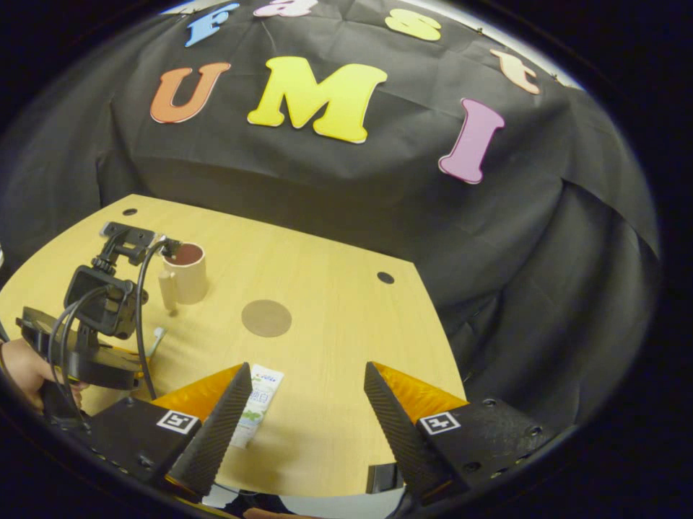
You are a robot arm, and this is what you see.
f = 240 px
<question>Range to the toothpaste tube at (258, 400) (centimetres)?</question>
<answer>27.5 cm.</answer>
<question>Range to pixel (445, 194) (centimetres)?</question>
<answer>67.2 cm.</answer>
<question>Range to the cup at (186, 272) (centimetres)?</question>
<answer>34.4 cm.</answer>
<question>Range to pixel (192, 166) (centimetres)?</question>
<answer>60.3 cm.</answer>
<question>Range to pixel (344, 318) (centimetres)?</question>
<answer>50.2 cm.</answer>
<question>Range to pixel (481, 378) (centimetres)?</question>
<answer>68.6 cm.</answer>
